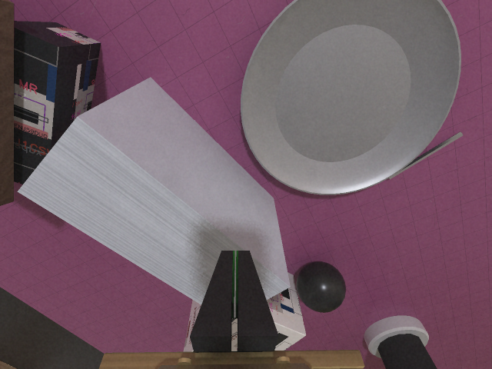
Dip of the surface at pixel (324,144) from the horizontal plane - 0°
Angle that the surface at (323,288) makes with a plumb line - 42°
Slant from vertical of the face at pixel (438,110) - 62°
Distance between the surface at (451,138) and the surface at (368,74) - 0.11 m
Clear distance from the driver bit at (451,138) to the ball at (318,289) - 0.12 m
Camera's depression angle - 59°
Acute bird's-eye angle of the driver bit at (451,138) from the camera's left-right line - 40°
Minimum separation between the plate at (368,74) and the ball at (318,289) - 0.09 m
